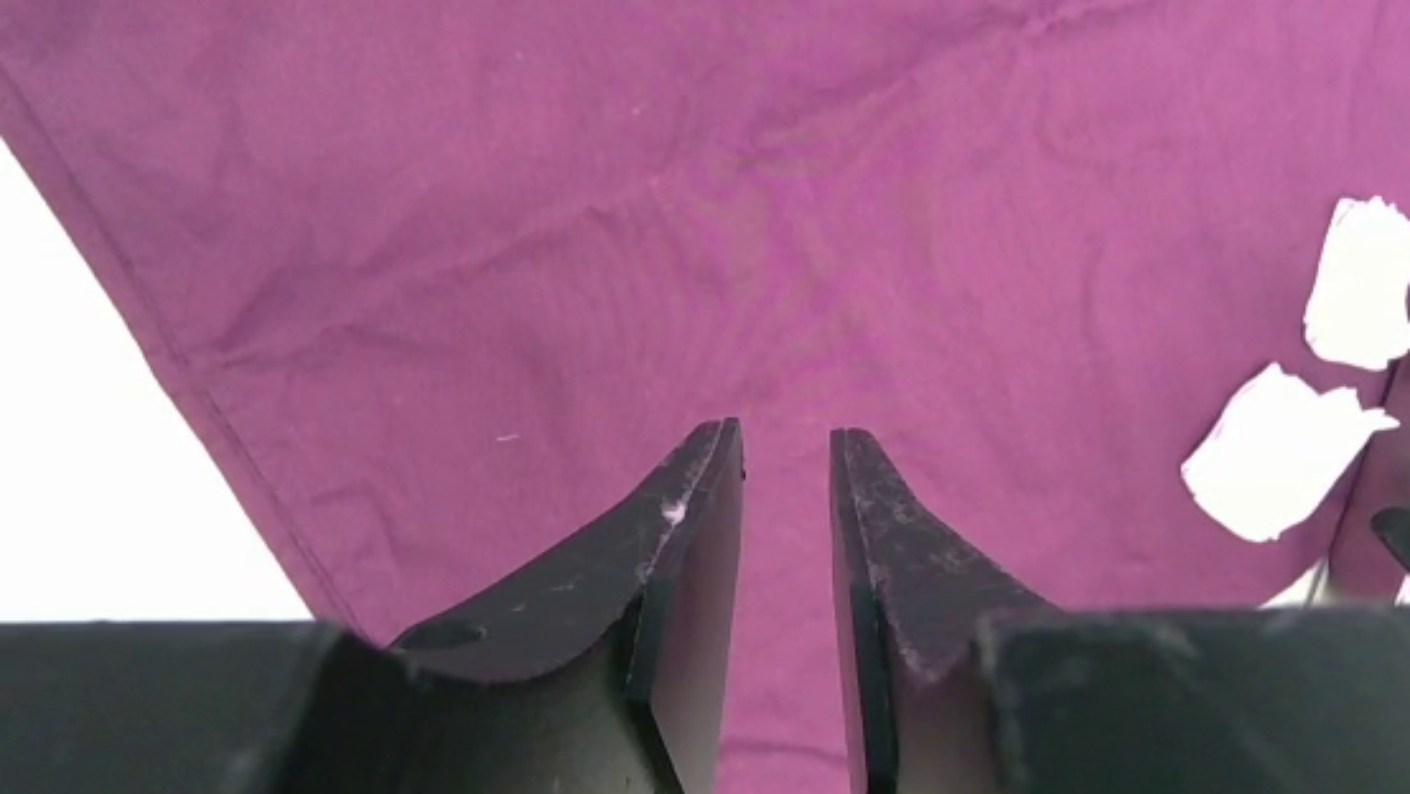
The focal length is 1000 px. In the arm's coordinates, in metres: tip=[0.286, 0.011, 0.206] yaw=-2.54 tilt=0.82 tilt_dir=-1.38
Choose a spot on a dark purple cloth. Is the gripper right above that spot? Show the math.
Dark purple cloth: at (517, 90)
Going straight down, the gripper lands at: (571, 299)
Error right in the picture ≈ -0.013 m
Error up in the picture ≈ 0.067 m
Picture right, in the arm's axes = (cos(yaw), sin(yaw)) = (cos(-2.54), sin(-2.54)) = (-0.824, -0.566)
Picture up, in the arm's axes = (-sin(yaw), cos(yaw)) = (0.566, -0.824)
Move = error right * picture right + error up * picture up = -0.013 * (-0.824, -0.566) + 0.067 * (0.566, -0.824) = (0.049, -0.048) m
New position = tip + move = (0.286, 0.011) + (0.049, -0.048) = (0.335, -0.037) m
Length of the move = sqrt(0.049^2 + (-0.048)^2) = 0.069 m
Lined up (within 0.02 m)? 0.069 >= 0.02, so no
